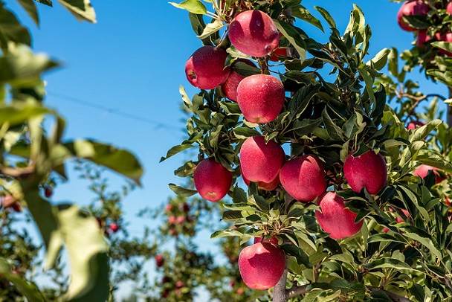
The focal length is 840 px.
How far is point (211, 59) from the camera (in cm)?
137.6
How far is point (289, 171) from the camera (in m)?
1.339
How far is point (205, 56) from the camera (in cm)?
137.3
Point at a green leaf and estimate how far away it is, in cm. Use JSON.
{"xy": [107, 157], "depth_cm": 74.9}
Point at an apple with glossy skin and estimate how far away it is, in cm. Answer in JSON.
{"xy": [253, 33], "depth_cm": 128.9}
